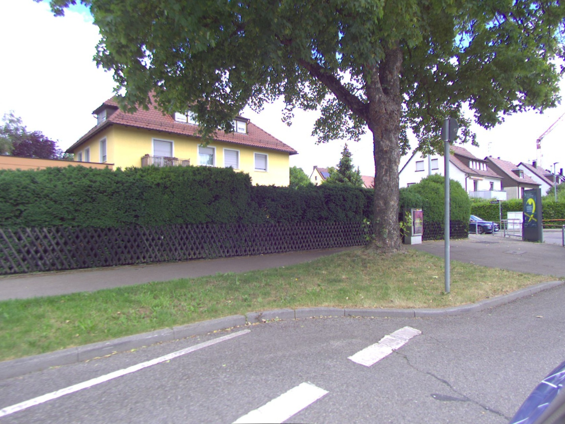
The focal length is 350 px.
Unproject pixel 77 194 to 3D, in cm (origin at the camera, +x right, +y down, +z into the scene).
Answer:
(-448, -36, 751)

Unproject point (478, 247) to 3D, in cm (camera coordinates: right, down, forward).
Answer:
(727, 126, 1326)

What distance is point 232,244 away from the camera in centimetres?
985

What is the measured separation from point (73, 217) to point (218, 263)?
3.39 metres

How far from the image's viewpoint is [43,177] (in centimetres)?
735

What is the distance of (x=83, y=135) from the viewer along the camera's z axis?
92.3 feet

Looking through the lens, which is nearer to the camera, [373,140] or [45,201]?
[45,201]

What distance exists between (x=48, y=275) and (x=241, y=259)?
434 cm

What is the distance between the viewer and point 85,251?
8962mm

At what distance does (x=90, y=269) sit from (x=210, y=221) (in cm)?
317

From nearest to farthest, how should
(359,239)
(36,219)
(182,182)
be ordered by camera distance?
(36,219)
(182,182)
(359,239)

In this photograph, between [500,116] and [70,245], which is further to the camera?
[500,116]

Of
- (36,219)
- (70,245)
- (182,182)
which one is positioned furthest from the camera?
(182,182)

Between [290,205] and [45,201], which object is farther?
[290,205]

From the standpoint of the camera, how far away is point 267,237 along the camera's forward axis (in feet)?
34.8

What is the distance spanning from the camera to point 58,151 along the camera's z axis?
31.7m

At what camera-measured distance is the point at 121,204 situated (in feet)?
26.3

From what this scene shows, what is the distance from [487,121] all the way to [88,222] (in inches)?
419

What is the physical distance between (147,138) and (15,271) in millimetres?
16773

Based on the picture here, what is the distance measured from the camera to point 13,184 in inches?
271

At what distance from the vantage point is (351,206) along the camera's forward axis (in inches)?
513

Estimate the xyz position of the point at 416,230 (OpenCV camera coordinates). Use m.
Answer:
(5.40, 0.71, 14.39)

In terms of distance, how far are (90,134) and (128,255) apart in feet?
60.1
